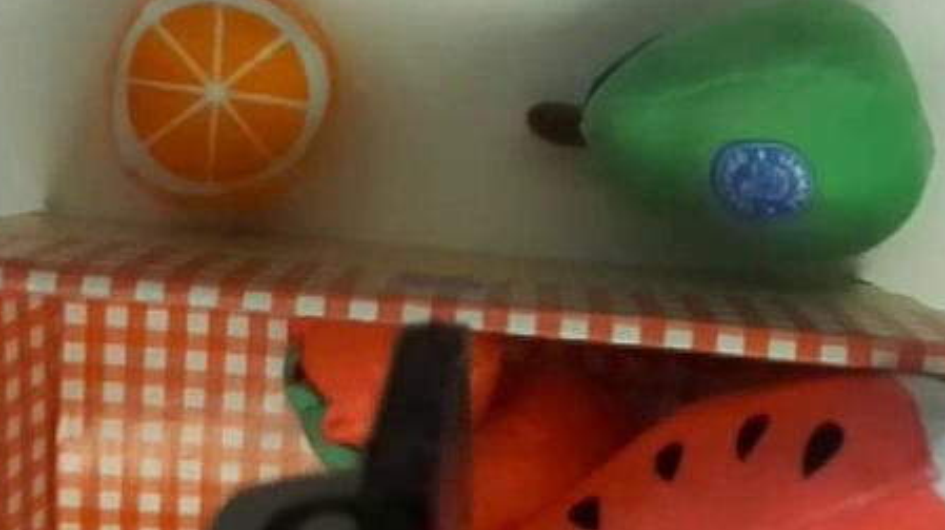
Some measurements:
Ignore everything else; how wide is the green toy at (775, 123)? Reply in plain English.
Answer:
About 0.073 meters, judging by the image.
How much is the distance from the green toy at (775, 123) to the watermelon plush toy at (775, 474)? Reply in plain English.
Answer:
Approximately 0.078 meters.
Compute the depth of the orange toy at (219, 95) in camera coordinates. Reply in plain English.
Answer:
I'd say 0.355 meters.
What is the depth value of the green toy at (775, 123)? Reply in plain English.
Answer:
It's roughly 0.341 meters from the lens.
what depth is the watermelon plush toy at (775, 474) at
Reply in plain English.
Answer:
Around 0.310 meters.
